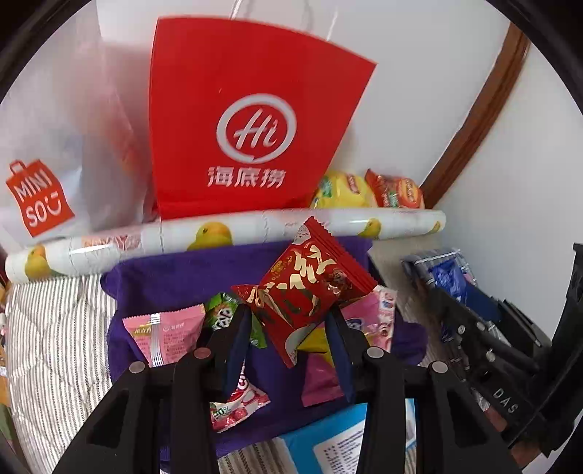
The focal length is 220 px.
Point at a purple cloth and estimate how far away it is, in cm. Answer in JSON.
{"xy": [146, 285], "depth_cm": 21.6}
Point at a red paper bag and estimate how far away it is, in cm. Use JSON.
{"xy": [251, 106], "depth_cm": 18.3}
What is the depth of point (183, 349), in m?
0.154
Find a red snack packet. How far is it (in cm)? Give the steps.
Position in the image: (314, 272)
Endpoints: (263, 325), (343, 249)
Apparent size = √((343 − 263)² + (325 − 249)²) = 110 px
Physical size ≈ 5.9 cm
Distance = focal length × physical size / apparent size = 220 × 5.9 / 110 = 11.8 cm
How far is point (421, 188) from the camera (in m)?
0.596
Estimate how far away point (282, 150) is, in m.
0.240
